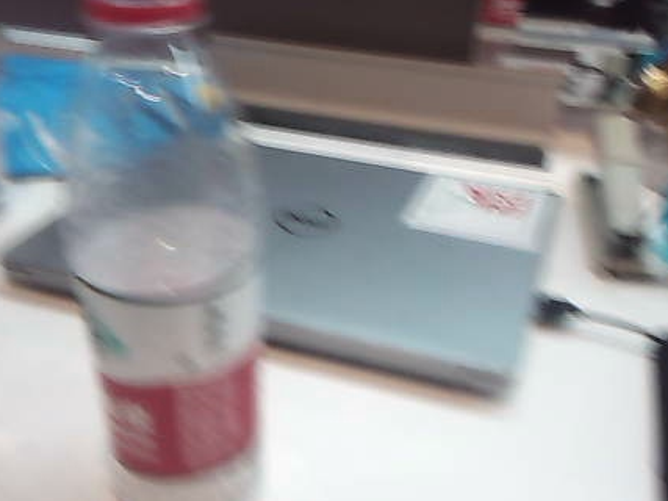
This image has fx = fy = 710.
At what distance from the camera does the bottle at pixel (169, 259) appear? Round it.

roughly 22 cm

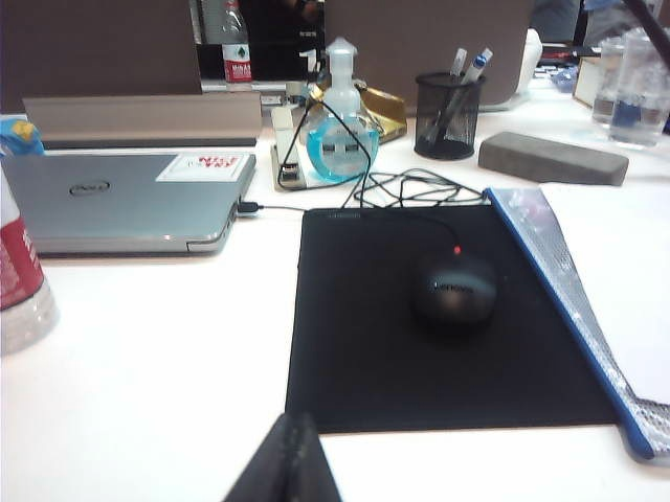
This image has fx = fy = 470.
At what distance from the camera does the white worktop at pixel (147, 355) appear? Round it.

roughly 32 cm

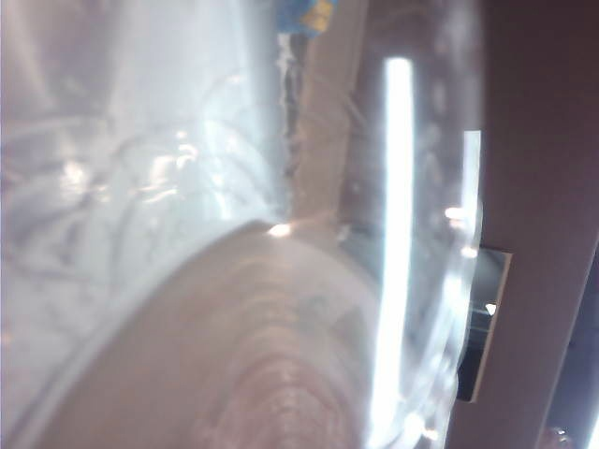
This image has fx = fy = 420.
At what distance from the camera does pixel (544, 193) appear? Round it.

roughly 49 cm

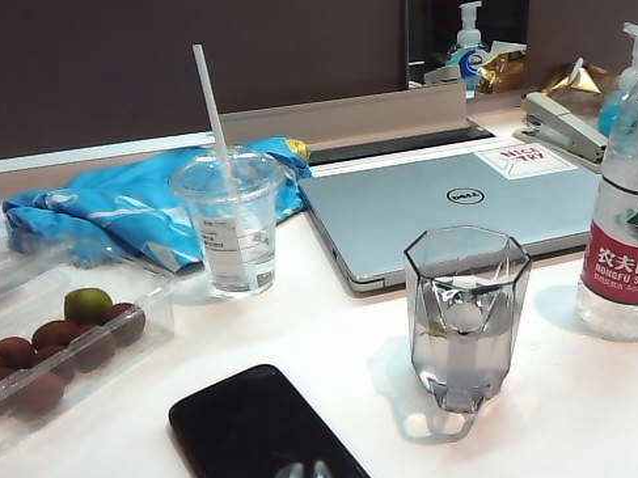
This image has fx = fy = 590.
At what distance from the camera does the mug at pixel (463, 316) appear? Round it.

roughly 34 cm

